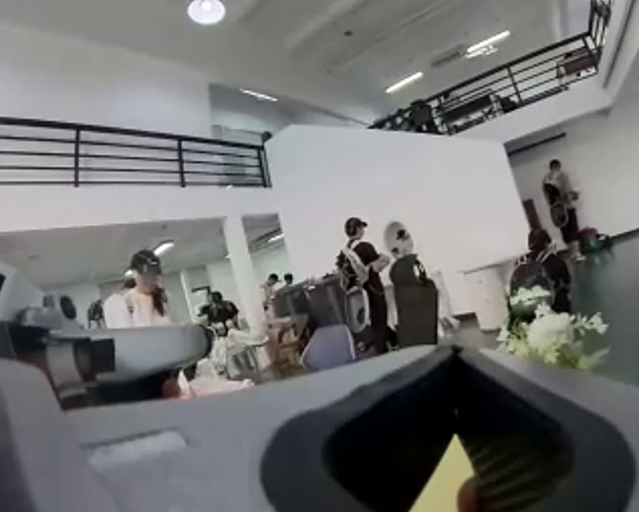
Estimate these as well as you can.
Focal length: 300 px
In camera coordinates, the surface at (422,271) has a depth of 61.9 in.
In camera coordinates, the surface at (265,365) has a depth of 181.7 in.
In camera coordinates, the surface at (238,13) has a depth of 190.4 in.
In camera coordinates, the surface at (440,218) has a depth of 134.5 in.
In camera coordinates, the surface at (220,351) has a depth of 158.9 in.
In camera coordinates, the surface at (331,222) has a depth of 176.8 in.
